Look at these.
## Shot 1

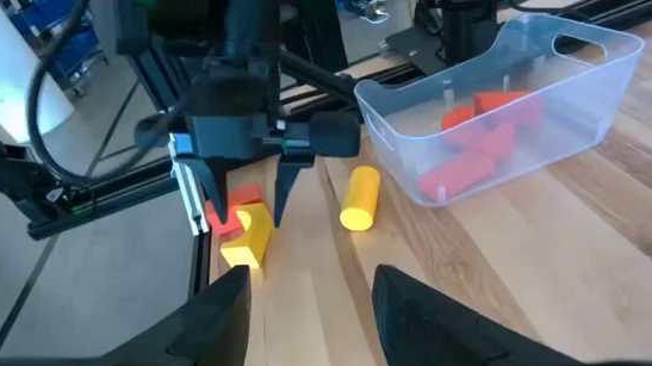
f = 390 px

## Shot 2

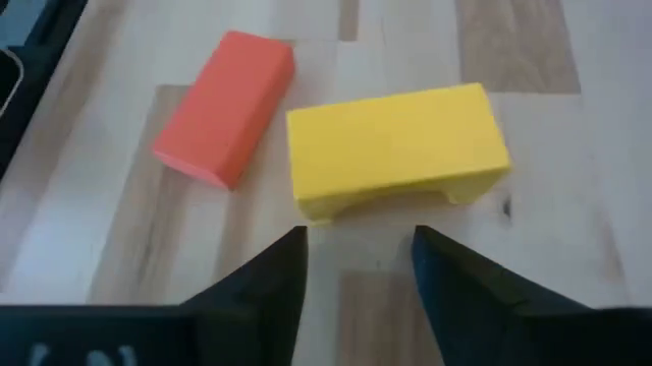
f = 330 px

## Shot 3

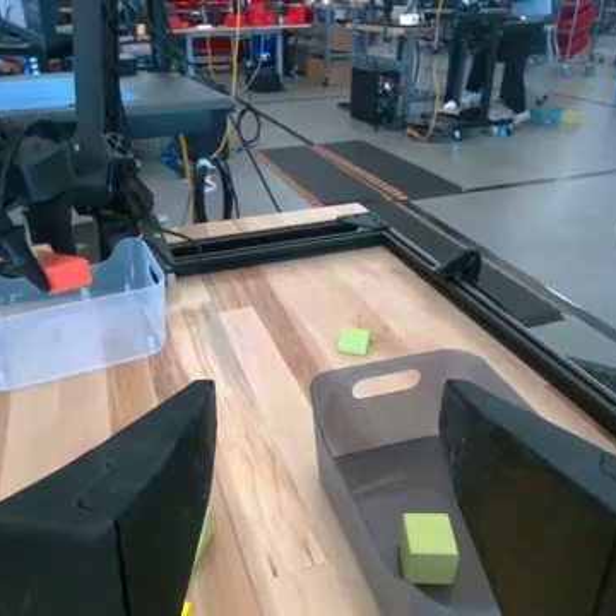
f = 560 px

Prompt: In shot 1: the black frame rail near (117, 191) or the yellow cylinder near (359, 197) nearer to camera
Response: The yellow cylinder

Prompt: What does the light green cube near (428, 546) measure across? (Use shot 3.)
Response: 34 mm

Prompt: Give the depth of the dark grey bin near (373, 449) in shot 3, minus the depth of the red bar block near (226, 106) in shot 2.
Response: 332 mm

